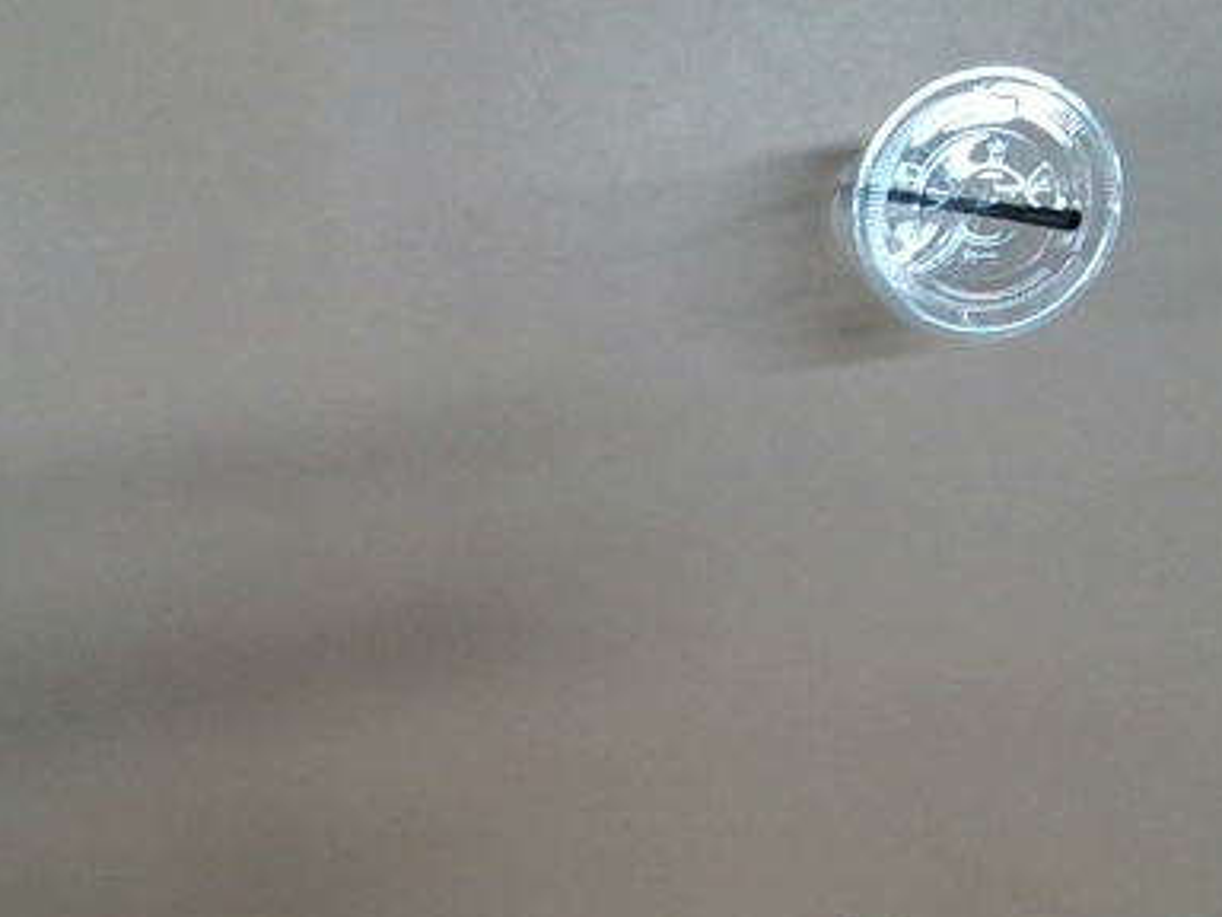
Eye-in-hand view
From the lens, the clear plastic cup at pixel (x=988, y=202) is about 0.452 m away.
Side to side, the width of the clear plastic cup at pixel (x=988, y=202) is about 0.099 m.
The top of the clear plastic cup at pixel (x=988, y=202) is 0.177 m above the tabletop.
